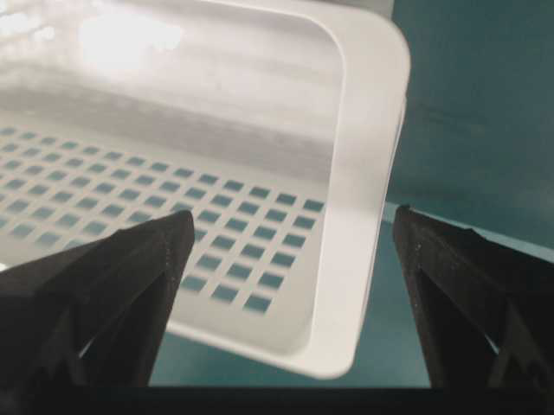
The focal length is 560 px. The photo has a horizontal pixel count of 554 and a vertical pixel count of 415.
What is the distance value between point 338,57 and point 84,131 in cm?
16.0

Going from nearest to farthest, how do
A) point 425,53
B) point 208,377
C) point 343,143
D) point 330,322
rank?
point 343,143 < point 330,322 < point 425,53 < point 208,377

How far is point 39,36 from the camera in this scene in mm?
320

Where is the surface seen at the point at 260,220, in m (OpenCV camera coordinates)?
(-0.007, 0.003, 0.279)

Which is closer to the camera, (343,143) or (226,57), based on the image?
(343,143)

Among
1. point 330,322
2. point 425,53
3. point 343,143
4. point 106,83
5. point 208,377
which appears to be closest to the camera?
point 343,143

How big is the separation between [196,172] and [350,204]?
0.15 m

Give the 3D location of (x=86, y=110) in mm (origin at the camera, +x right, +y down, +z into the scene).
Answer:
(-111, -63, 335)

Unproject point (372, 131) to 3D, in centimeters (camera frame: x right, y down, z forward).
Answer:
(2.7, -2.3, 15.6)

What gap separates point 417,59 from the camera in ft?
0.84

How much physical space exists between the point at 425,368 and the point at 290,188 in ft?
0.50

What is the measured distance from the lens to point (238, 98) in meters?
0.29

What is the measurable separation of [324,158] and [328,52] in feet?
0.19

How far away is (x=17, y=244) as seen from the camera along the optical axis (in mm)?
263

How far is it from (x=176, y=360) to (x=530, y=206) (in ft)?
0.92

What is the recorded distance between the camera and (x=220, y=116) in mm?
305

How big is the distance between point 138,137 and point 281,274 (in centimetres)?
13.3

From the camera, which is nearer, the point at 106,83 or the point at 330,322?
the point at 330,322

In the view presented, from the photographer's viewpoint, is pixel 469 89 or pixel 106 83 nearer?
pixel 469 89

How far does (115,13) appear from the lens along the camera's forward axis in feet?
0.96

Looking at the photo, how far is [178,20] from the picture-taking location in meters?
0.28

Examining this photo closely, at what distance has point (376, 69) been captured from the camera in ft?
0.48

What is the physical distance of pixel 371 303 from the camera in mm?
346
